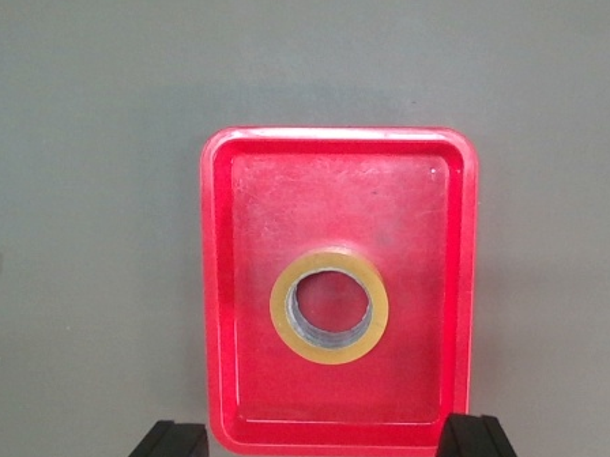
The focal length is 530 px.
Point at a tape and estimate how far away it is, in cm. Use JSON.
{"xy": [324, 347], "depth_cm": 51.3}
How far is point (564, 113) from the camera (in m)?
0.516
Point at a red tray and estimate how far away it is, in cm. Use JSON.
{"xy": [339, 229], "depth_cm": 53.9}
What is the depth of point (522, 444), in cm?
56.8
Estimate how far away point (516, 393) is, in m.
0.560
